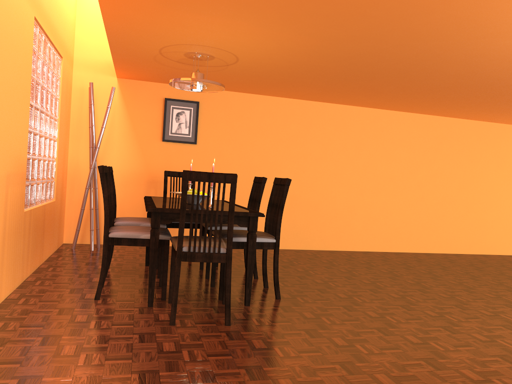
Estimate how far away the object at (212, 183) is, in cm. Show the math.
Edges: (214, 159), (210, 208)
Physical size ≈ 32.2 cm
Size in the image = √((214 − 210)² + (208 − 159)²) = 49 px
Focal length ≈ 440 px
Distance from the camera = focal length × physical size / size in the image = 440 × 32.2 / 49 = 289.1 cm
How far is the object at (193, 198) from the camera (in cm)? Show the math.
Edges: (170, 196), (211, 198)
Physical size ≈ 28.9 cm
Size in the image = √((211 − 170)² + (198 − 196)²) = 41 px
Distance from the camera = focal length × physical size / size in the image = 440 × 28.9 / 41 = 310.1 cm
